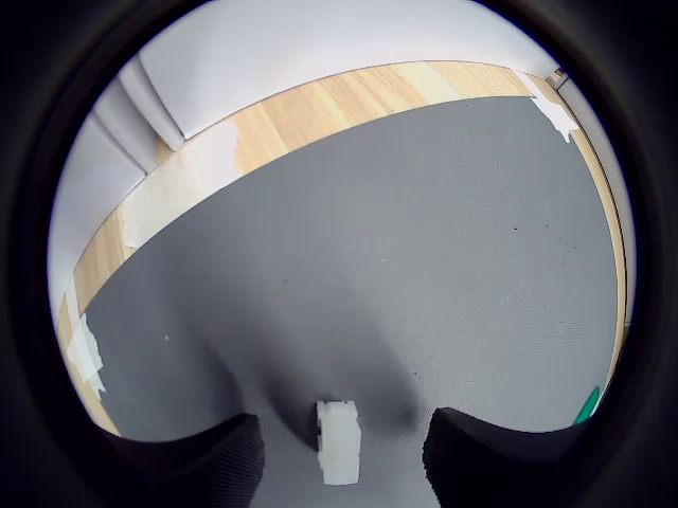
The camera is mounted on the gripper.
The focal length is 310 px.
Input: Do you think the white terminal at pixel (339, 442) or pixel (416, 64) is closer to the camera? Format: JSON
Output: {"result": "white terminal at pixel (339, 442)"}
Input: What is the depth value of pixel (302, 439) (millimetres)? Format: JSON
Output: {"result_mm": 83}
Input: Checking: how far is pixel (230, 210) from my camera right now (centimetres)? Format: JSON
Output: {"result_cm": 9.3}
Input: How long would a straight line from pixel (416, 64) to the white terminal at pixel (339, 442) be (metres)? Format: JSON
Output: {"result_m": 0.164}
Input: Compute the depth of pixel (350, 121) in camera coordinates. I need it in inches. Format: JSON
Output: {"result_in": 4.0}
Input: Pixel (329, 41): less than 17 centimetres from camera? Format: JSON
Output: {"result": true}
